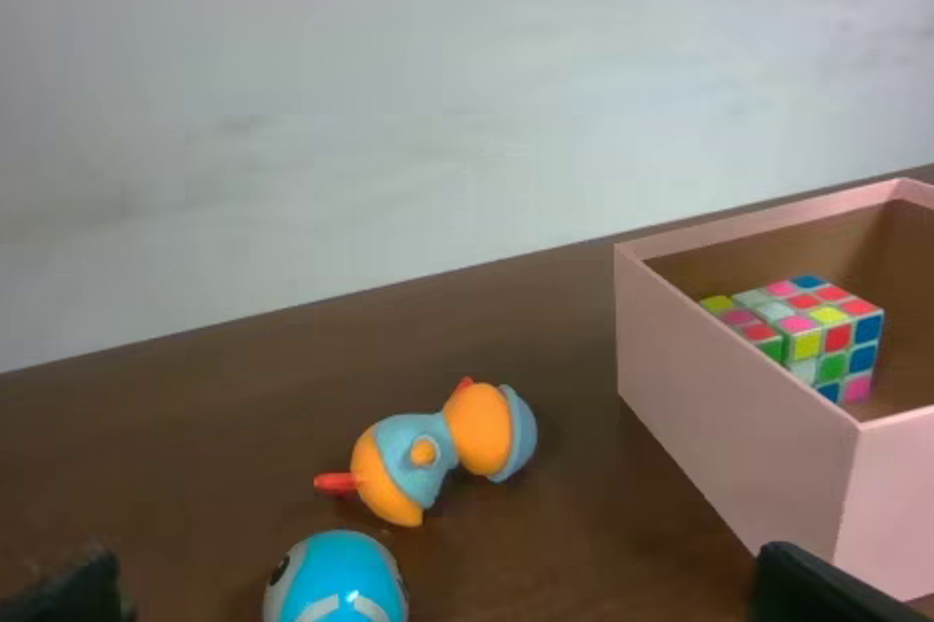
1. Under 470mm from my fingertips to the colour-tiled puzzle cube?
yep
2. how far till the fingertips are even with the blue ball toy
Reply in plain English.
Around 111mm to go.
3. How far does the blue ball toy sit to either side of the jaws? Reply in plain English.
Just about 42mm left.
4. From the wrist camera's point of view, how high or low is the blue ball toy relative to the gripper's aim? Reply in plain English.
122mm down in the wrist view.
